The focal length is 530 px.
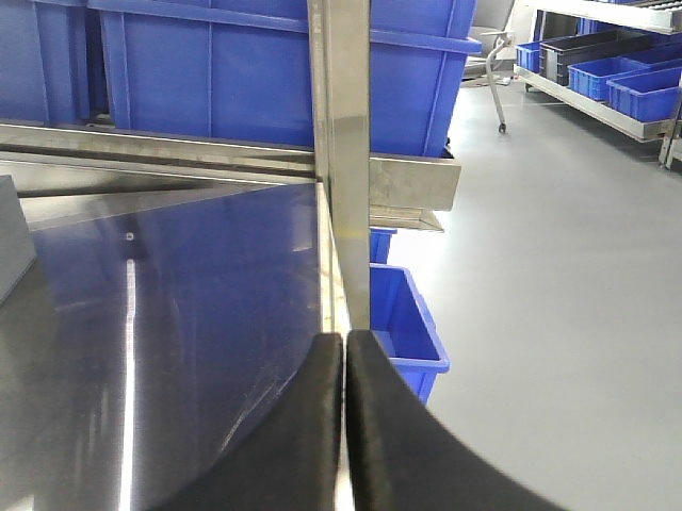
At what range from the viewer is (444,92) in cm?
70.2

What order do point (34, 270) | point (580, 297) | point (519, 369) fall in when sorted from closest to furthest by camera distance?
point (34, 270) → point (519, 369) → point (580, 297)

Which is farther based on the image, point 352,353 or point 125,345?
point 125,345

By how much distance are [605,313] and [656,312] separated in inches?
6.30

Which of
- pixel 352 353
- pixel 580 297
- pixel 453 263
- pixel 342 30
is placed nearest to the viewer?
pixel 352 353

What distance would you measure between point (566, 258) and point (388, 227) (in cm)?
146.4

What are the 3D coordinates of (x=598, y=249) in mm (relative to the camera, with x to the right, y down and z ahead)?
(995, 40, 2048)

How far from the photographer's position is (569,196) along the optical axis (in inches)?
98.84

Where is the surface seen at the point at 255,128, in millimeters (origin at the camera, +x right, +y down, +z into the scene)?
(-113, -149, 706)

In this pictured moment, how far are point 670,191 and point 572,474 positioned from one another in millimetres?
1895

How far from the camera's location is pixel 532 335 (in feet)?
5.215

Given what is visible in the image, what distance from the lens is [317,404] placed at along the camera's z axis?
0.085m

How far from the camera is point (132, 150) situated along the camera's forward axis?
656mm

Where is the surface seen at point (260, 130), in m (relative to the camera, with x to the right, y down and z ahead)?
(-0.107, -0.146, 0.707)

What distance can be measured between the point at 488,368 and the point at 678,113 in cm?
209.7

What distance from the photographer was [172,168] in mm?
647

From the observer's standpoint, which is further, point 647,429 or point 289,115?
point 647,429

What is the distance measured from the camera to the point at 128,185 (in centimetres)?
63.9

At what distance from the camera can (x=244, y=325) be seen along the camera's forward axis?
38.0cm

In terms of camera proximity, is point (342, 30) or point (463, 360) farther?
point (463, 360)

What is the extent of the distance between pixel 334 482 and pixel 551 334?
1676mm

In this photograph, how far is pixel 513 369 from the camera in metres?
1.460

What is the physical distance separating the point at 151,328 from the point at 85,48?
45.6 cm
